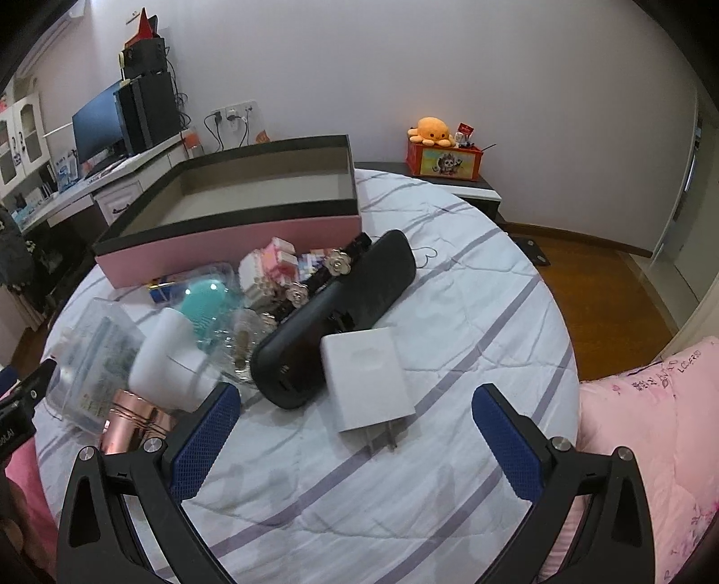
In this image, the depth of the black case at (342, 315) is roughly 16.3 centimetres.
The distance between the lens and the open pink box at (234, 238) is 20.4 centimetres.
For the white plug adapter at (366, 378) versus pixel (408, 216), closer to the camera is the white plug adapter at (366, 378).
The rose-gold cylinder at (135, 425) sits 10.2 centimetres from the camera.
